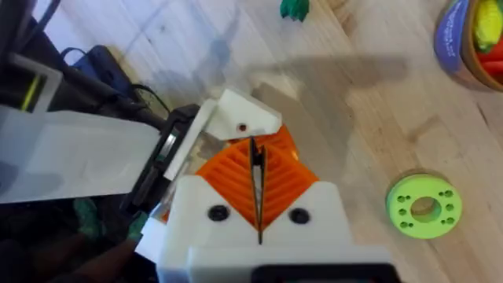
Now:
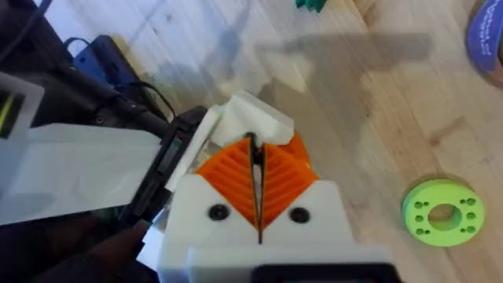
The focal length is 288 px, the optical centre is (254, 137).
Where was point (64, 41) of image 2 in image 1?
[60, 51]
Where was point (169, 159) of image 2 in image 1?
[167, 149]
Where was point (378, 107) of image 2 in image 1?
[359, 107]
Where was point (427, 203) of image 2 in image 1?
[409, 197]
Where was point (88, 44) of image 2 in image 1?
[84, 54]
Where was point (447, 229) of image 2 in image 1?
[429, 222]
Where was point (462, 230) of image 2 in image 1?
[442, 222]
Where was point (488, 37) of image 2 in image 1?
[451, 40]
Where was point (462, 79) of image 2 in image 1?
[433, 80]
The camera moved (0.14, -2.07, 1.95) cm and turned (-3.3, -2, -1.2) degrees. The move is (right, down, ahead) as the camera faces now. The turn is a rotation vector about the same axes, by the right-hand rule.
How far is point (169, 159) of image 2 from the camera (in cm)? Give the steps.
In image 1: (167, 149)
Lens distortion: small
Without the rotation = (167, 149) rotated by (3.3, 2, 1.2) degrees = (178, 131)
Parallax in y = 131 - 159 = -28 px
Pixels from centre = 131 - 137 = -6 px
Depth = (focal length * move down - pixels from centre * move ahead) / parallax = (288 * (-2.07) - (-6) * 1.95) / (-28) = (-596.16 - (-11.7)) / (-28) = -584.46 / (-28) = 20.9 cm
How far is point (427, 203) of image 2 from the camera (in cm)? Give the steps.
In image 1: (409, 197)
Lens distortion: small
Without the rotation = (409, 197) rotated by (3.3, 2, 1.2) degrees = (419, 184)
Parallax in y = 184 - 203 = -19 px
Pixels from centre = 184 - 137 = 47 px
Depth = (focal length * move down - pixels from centre * move ahead) / parallax = (288 * (-2.07) - 47 * 1.95) / (-19) = (-596.16 - 91.65) / (-19) = -687.81 / (-19) = 36.2 cm
